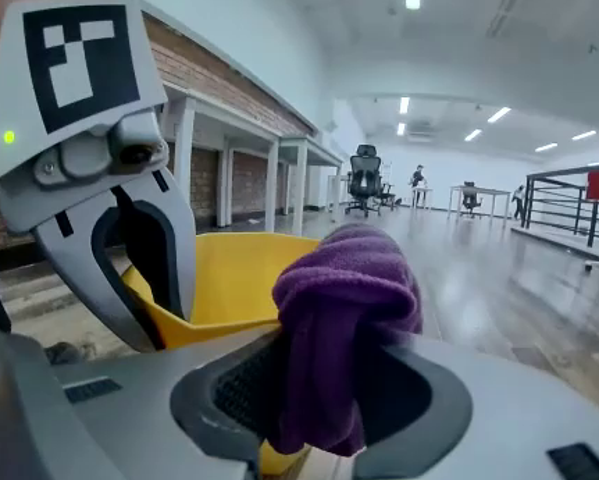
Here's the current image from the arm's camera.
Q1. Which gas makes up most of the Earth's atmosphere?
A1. Nitrogen

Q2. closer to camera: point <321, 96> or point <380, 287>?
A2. Point <380, 287>.

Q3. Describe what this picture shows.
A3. A gripper holds a purple cloth near a yellow container, with another gripper beside it, in a large bright room with tables, office chairs and a few people in the background.

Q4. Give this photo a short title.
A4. Robot gripper holding a purple cloth

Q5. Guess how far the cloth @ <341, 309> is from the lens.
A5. 9.3 centimeters.

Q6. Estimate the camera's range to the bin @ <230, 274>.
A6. 31.2 centimeters.

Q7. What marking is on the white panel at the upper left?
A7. It has a black square marker with a blocky white pattern inside.

